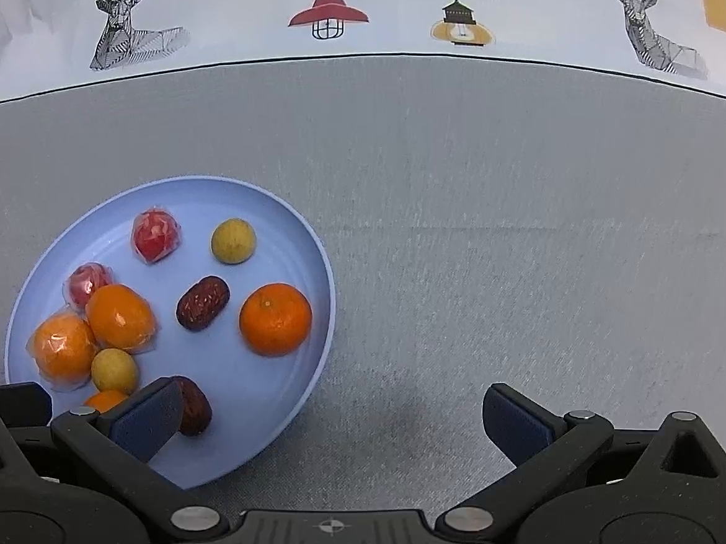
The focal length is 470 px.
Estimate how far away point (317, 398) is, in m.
0.227
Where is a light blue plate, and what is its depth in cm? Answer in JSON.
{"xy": [256, 396], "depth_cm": 22.8}
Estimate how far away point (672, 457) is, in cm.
6.8
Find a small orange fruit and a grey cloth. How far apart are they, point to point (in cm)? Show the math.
Small orange fruit: at (276, 315), depth ~ 22.5 cm
Grey cloth: at (610, 245), depth ~ 26.6 cm
Gap in the image plane ~ 21.4 cm
Depth gap = 26.6 - 22.5 = 4.1 cm
Total distance = sqrt(gap in the image plane**2 + depth gap**2) = sqrt(21.4**2 + 4.1**2) = 21.8 cm
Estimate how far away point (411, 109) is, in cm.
35.2
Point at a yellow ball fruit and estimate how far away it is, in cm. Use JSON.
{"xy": [115, 370], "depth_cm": 21.7}
